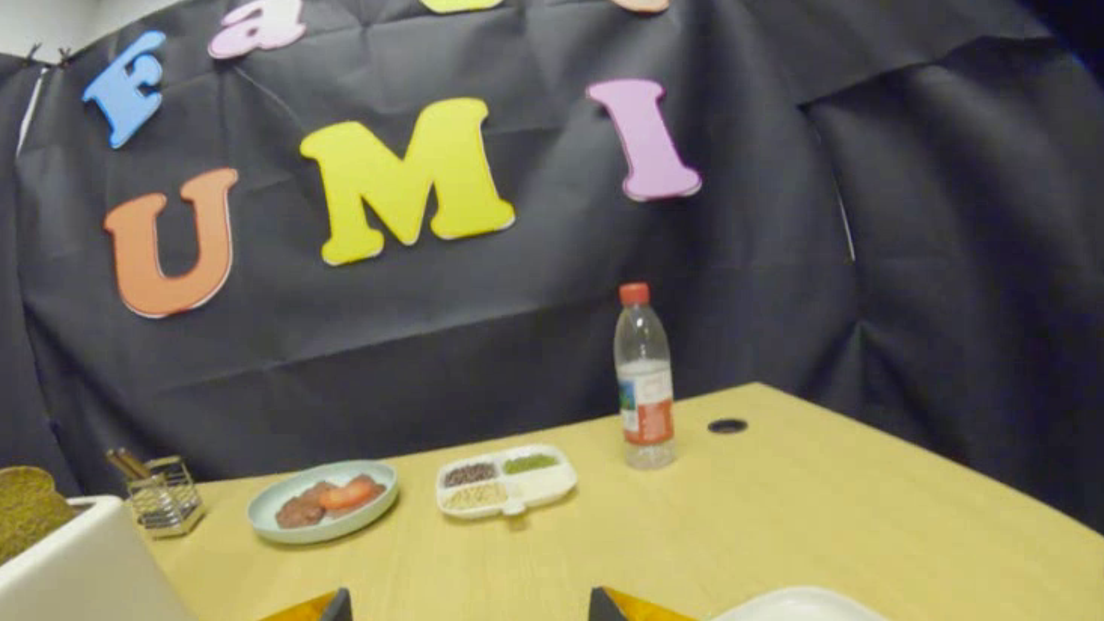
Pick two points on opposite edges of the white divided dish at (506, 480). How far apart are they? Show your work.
Actual span: about 16.7 cm
Edge pixels: (435, 499), (573, 468)
Span in pixels = sqrt((573 - 435)^2 + (499 - 468)^2) = 141 px
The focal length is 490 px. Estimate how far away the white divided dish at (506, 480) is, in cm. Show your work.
Distance = focal length * actual span / span in pixels = 490 * 16.7 / 141 = 58.0 cm
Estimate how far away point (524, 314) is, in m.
0.86
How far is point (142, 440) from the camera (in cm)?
81.4
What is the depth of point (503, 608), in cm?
33.3
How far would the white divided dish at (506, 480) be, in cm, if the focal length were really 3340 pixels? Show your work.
Distance = focal length * actual span / span in pixels = 3340 * 16.7 / 141 = 395.6 cm
